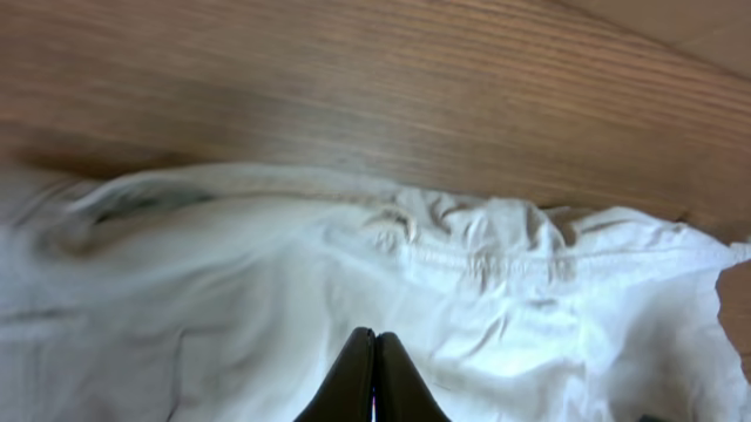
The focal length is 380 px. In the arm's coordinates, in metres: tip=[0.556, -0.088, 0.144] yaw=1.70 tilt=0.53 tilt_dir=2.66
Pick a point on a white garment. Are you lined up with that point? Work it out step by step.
White garment: pixel (196, 277)
Going straight down, the gripper lands at: (300, 263)
Error right in the picture ≈ -0.056 m
Error up in the picture ≈ -0.005 m
Picture right, in the arm's axes = (cos(yaw), sin(yaw)) = (cos(1.70), sin(1.70)) = (-0.129, 0.992)
Picture up, in the arm's axes = (-sin(yaw), cos(yaw)) = (-0.992, -0.129)
Move = error right * picture right + error up * picture up = -0.056 * (-0.129, 0.992) + (-0.005) * (-0.992, -0.129) = (0.012, -0.055) m
New position = tip + move = (0.556, -0.088) + (0.012, -0.055) = (0.568, -0.143) m
Distance to move = sqrt(0.012^2 + (-0.055)^2) = 0.056 m
Lined up (within 0.02 m)? 0.056 >= 0.02, so no
